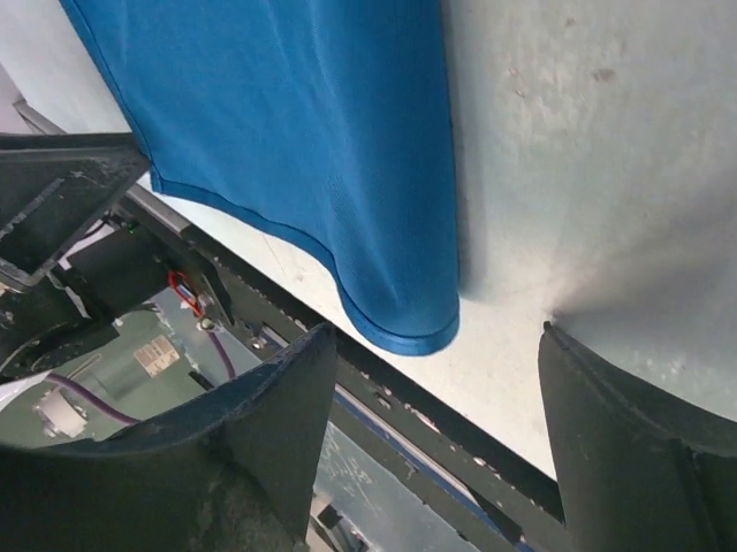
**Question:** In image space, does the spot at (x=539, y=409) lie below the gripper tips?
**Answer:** Yes.

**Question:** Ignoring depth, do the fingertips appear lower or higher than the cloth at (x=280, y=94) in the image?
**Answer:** Lower.

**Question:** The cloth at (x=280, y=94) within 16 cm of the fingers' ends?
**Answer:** Yes.

